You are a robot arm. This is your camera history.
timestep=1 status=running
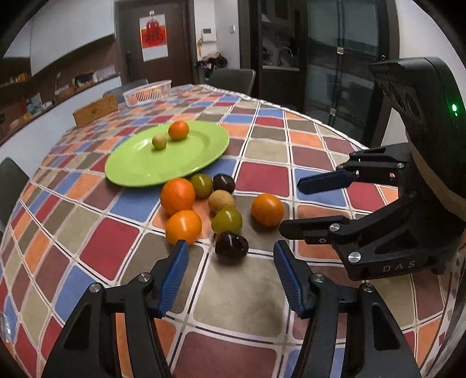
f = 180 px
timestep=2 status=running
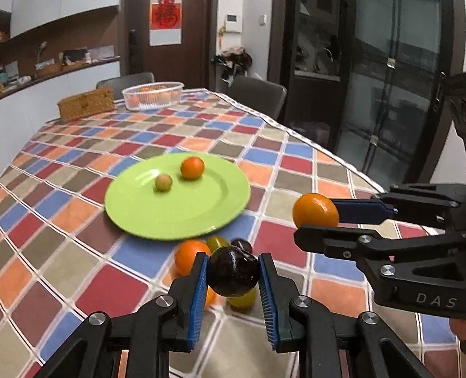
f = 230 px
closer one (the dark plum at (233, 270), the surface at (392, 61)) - the dark plum at (233, 270)
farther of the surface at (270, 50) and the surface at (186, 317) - the surface at (270, 50)
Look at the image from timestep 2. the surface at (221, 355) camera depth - 0.156 m
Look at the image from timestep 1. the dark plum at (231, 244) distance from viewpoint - 0.135 m
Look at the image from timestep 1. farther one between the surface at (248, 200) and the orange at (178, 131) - the orange at (178, 131)
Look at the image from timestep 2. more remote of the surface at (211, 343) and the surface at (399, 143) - the surface at (399, 143)
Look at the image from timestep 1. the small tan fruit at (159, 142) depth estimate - 0.281 m
